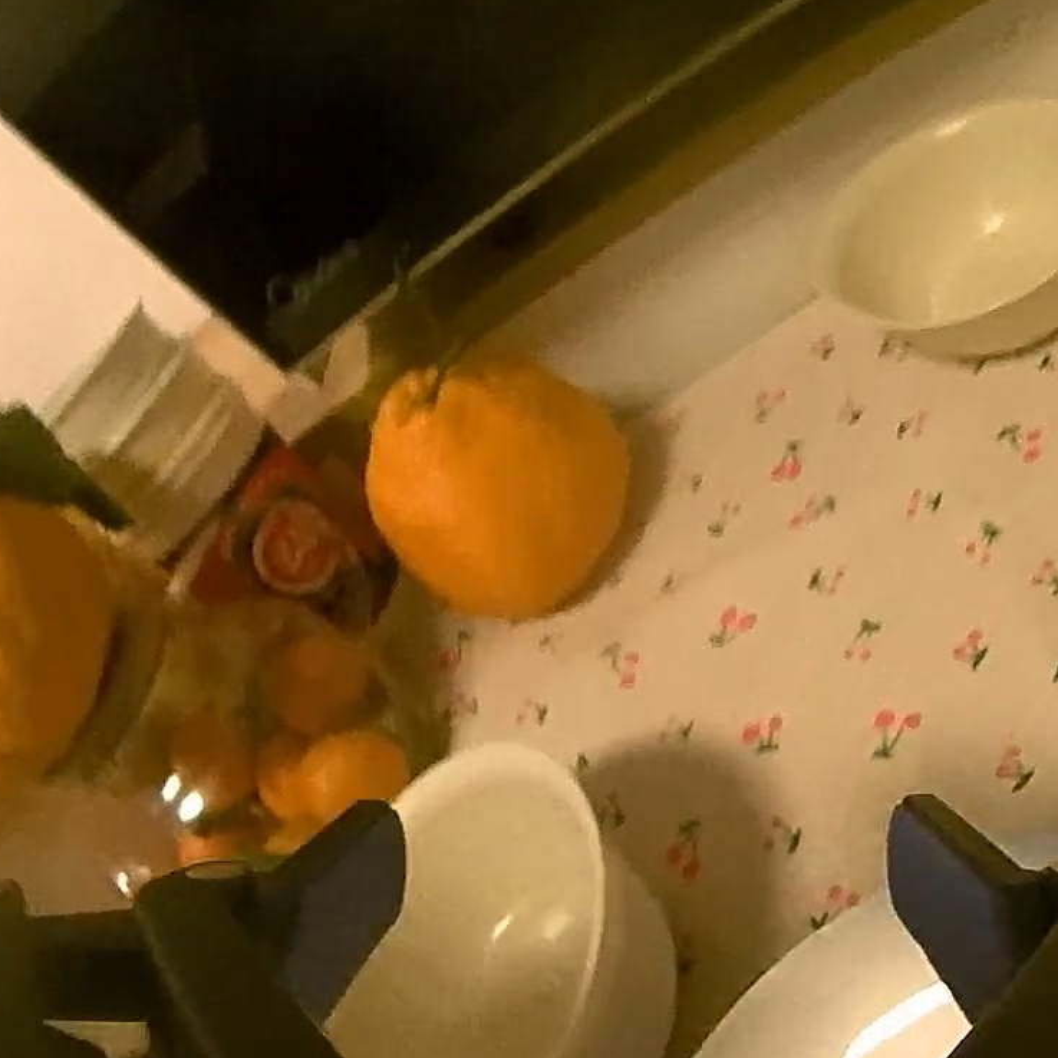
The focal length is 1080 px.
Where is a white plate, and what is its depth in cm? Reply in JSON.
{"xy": [847, 1024], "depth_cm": 22.7}
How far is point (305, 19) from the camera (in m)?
0.289
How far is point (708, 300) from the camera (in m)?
0.426
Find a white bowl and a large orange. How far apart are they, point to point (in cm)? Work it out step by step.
White bowl: at (968, 240), depth ≈ 36.4 cm
Large orange: at (497, 473), depth ≈ 35.4 cm
Difference in the image plane ≈ 18.7 cm
Depth difference = 36.4 - 35.4 = 1.0 cm
Total distance = sqrt(difference in the image plane^2 + depth difference^2) = sqrt(18.7^2 + 1.0^2) = 18.7 cm
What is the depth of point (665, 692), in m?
0.342
